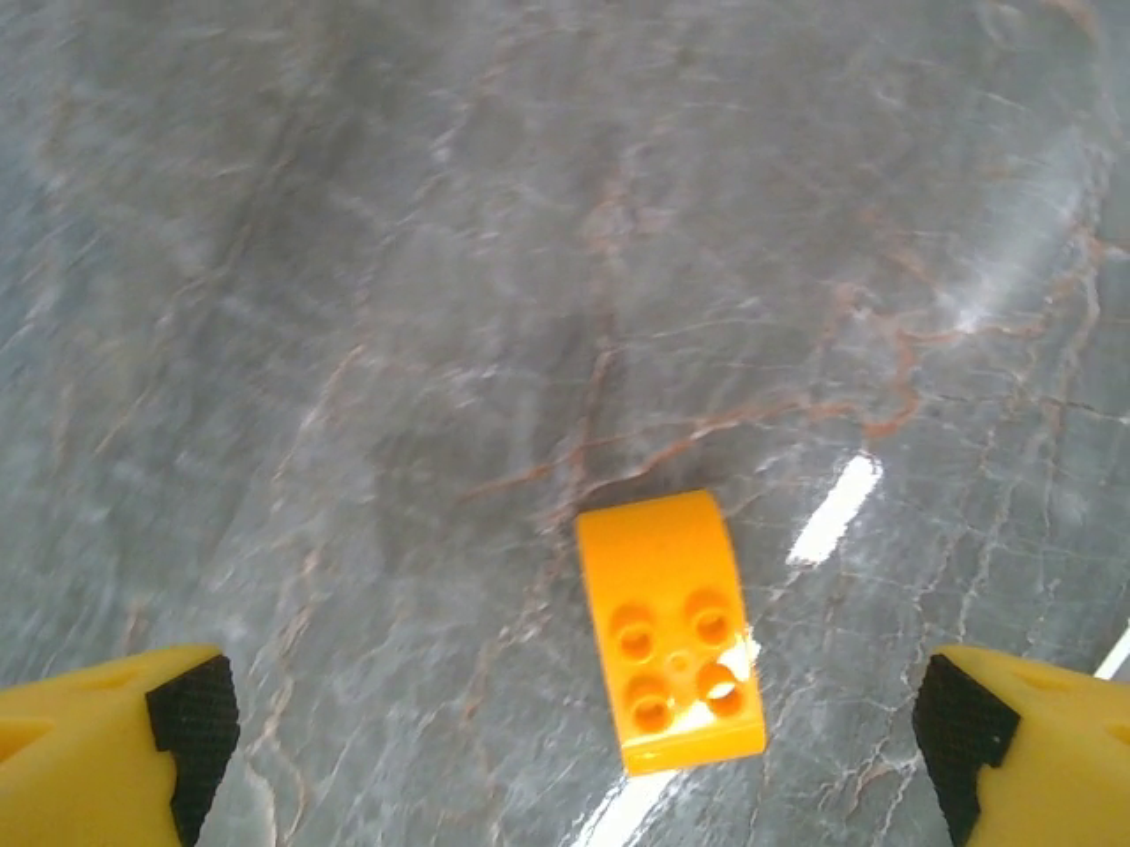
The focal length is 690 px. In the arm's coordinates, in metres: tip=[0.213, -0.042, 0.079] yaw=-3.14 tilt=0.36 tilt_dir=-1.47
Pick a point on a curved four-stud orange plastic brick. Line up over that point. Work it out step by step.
Curved four-stud orange plastic brick: at (671, 629)
Spot straight below the gripper: (583, 553)
Offset right in the picture ≈ 0.019 m
Offset up in the picture ≈ -0.014 m
Picture right, in the arm's axes = (cos(yaw), sin(yaw)) = (cos(-3.14), sin(-3.14)) = (-1.000, -0.002)
Picture up, in the arm's axes = (-sin(yaw), cos(yaw)) = (0.002, -1.000)
Move = offset right * picture right + offset up * picture up = 0.019 * (-1.000, -0.002) + (-0.014) * (0.002, -1.000) = (-0.019, 0.014) m
New position = tip + move = (0.213, -0.042) + (-0.019, 0.014) = (0.194, -0.028) m
Length of the move = sqrt((-0.019)^2 + 0.014^2) = 0.024 m
Lined up already (within 0.02 m)? 0.024 >= 0.02, so no
